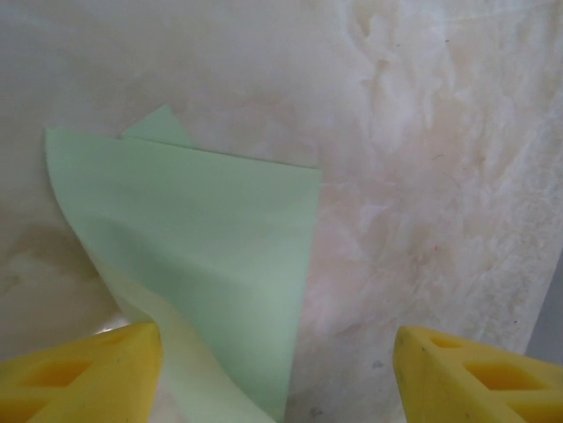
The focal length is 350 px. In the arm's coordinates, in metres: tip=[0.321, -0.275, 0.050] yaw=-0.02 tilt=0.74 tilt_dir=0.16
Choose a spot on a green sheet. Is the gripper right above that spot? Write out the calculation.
Green sheet: at (196, 237)
Where the gripper would land: (214, 292)
Error right in the image ≈ -0.004 m
Error up in the image ≈ 0.021 m
Image right, in the arm's axes = (cos(yaw), sin(yaw)) = (cos(-0.02), sin(-0.02)) = (1.000, -0.020)
Image up, in the arm's axes = (-sin(yaw), cos(yaw)) = (0.020, 1.000)
Move = error right · image right + error up · image up = -0.004 · (1.000, -0.020) + 0.021 · (0.020, 1.000) = (-0.004, 0.021) m
Goal = tip + move = (0.321, -0.275) + (-0.004, 0.021) = (0.317, -0.254) m
Length of the move = √((-0.004)² + 0.021²) = 0.021 m
Lined up (within 0.02 m)? 0.021 ≥ 0.02, so no
